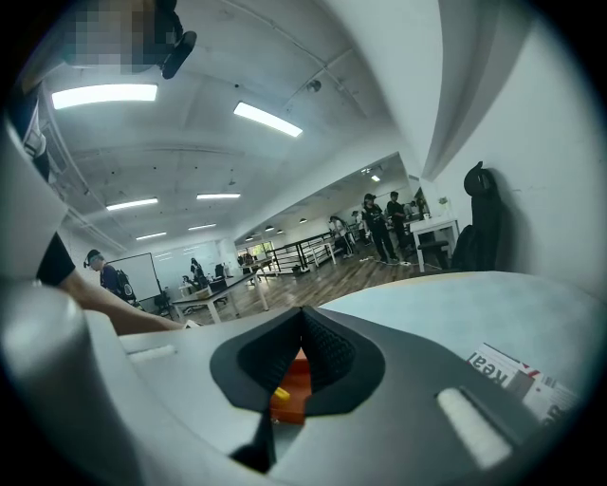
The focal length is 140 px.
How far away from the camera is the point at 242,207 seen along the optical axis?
215.83 inches

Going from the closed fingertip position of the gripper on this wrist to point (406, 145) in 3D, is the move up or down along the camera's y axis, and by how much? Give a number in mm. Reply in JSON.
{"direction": "up", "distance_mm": 1866}

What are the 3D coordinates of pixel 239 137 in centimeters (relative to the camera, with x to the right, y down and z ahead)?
(-133.4, -212.1, 245.9)

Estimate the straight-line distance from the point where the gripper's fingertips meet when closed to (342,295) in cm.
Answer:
237.7

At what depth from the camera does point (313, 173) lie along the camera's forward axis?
3.74 m

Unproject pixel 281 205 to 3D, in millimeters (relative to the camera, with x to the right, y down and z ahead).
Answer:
(-774, -1160, 4793)

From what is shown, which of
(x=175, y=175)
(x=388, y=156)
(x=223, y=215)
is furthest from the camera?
(x=223, y=215)

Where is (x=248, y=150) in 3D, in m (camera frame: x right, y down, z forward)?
(-1.294, -2.100, 2.950)

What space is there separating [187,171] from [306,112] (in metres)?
3.19

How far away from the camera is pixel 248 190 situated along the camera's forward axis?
500.0 cm

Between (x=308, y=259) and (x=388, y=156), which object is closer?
(x=388, y=156)

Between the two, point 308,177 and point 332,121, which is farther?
point 308,177

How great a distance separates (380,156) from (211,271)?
21.312 feet

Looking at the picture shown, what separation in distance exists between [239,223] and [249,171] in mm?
2358

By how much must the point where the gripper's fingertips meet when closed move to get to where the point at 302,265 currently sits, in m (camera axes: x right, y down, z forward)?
(-0.050, 0.785, 4.474)

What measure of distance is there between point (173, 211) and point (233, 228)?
2.55 metres

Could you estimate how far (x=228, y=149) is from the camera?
2691mm

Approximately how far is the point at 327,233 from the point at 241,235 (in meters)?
3.30

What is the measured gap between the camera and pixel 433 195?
1.86 m

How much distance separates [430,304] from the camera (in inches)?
13.70

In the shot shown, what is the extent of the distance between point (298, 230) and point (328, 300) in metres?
3.85

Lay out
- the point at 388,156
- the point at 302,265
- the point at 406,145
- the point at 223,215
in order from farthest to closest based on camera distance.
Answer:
the point at 223,215 → the point at 302,265 → the point at 388,156 → the point at 406,145

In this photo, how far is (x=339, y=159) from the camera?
10.410ft

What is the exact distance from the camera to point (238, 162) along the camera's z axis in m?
3.29

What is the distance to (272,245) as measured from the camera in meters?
5.44

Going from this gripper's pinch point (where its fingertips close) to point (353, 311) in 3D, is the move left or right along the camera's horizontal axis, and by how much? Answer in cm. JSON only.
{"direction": "right", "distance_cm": 20.0}

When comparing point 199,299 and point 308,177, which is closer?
point 199,299
